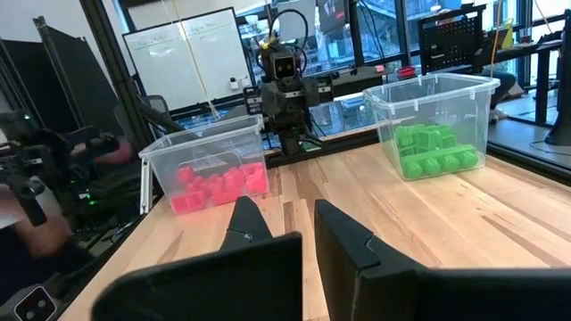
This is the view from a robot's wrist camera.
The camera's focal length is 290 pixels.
shallower of point column 387, row 120 and point column 66, row 87: Point column 387, row 120
distant one of point column 520, row 70, point column 443, row 263: Point column 520, row 70
foreground pick, point column 477, row 31 vs point column 187, row 165: Point column 187, row 165
distance from point column 380, row 38 to point column 520, row 70: 1.8 meters
point column 380, row 38 camera depth: 3.3 meters
